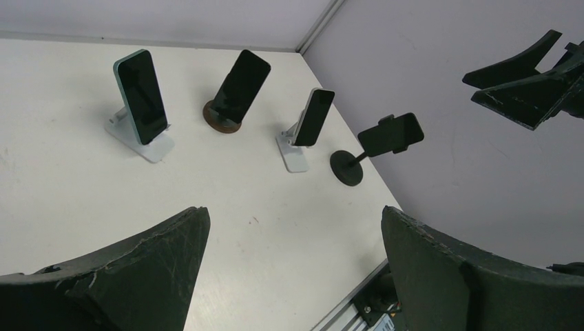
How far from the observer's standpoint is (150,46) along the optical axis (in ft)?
2.226

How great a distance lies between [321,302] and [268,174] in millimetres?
292

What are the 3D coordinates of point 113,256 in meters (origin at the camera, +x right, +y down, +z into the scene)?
(-0.048, 0.023, 0.078)

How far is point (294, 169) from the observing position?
73.3 centimetres

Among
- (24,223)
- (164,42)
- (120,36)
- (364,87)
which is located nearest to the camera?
(24,223)

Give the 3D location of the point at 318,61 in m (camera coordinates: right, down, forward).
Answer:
(0.080, -0.374, 1.045)

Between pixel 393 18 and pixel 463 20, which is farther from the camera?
pixel 393 18

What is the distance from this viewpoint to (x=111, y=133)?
0.528 meters

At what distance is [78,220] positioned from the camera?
44.0 centimetres

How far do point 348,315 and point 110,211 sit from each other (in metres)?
0.496

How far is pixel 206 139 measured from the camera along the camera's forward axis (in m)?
0.639

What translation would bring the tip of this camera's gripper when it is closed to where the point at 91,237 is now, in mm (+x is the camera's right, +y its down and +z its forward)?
(-302, 84, 290)

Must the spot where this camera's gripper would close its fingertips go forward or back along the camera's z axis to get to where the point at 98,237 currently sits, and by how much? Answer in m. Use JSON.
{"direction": "forward", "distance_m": 0.295}

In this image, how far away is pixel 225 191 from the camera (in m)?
0.604

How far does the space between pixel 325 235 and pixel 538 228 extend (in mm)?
534

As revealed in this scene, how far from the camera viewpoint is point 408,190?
0.938 m

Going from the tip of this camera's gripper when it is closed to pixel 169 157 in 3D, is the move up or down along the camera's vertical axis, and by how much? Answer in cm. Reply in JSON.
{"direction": "up", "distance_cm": 4.0}

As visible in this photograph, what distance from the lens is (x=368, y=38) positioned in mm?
905

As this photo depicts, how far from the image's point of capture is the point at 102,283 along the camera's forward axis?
0.065 meters

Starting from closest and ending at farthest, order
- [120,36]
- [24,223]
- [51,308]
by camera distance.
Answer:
[51,308] → [24,223] → [120,36]

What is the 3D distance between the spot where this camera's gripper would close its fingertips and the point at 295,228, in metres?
0.518

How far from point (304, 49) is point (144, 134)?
72.7 cm

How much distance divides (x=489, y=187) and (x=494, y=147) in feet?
0.353

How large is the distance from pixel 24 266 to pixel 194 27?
0.606 m

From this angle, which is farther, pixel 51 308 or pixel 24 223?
pixel 24 223

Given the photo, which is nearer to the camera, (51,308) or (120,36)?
(51,308)

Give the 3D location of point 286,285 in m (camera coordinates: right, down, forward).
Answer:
(-0.017, 0.226, 0.577)
